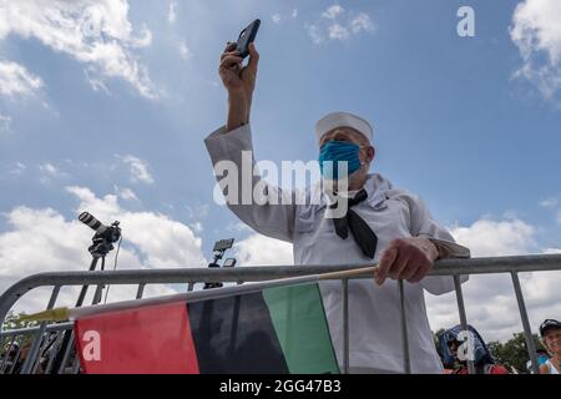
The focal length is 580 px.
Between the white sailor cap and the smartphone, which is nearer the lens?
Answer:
the smartphone
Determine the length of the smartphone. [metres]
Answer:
0.14 m
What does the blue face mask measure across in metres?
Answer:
0.15 m
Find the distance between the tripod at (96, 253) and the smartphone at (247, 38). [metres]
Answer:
2.06 m
